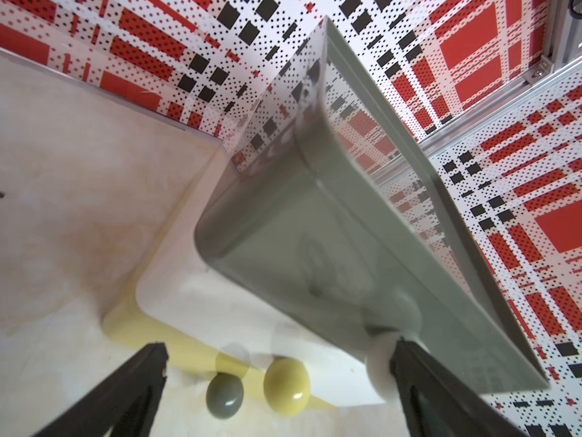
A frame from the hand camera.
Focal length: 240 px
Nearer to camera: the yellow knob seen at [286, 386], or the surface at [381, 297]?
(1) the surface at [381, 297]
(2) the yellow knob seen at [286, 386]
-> 1
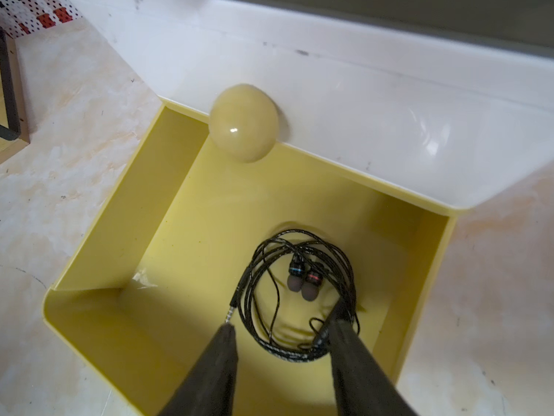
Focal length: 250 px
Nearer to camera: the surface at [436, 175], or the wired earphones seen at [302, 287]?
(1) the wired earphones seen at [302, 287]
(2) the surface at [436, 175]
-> 2
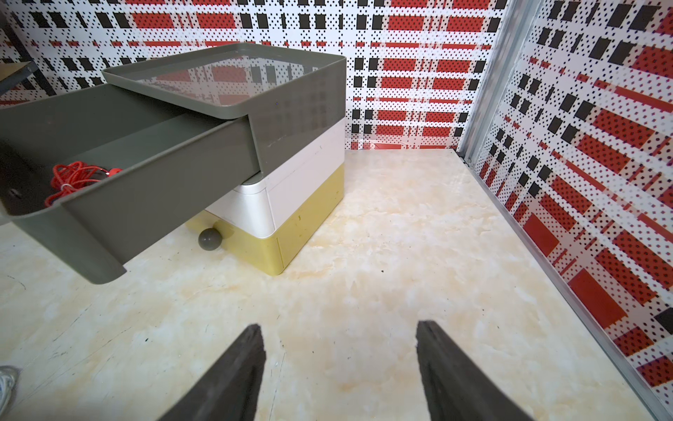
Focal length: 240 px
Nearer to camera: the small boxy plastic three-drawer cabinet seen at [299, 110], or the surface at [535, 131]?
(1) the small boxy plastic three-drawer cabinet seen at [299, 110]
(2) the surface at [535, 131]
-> 1
